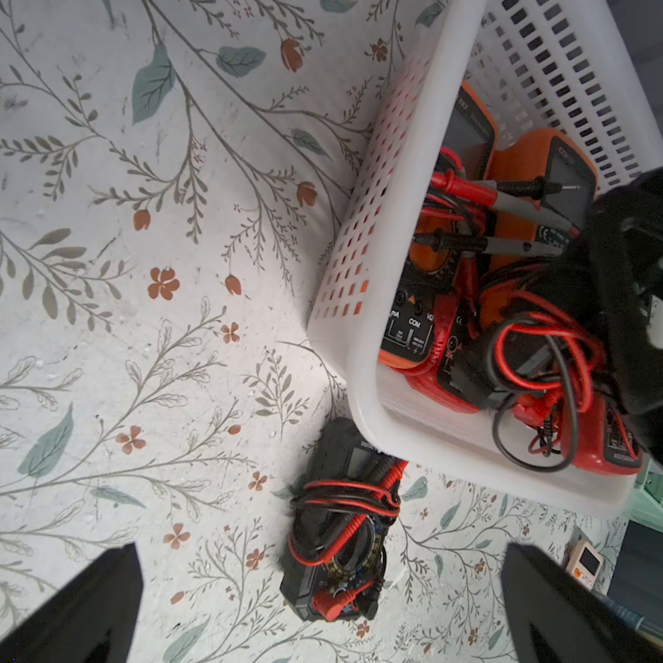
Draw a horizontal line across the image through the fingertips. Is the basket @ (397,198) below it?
no
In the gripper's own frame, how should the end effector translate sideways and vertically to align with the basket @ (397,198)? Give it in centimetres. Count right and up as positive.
[+3.3, +6.7]
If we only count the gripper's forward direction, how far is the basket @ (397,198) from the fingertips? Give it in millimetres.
102
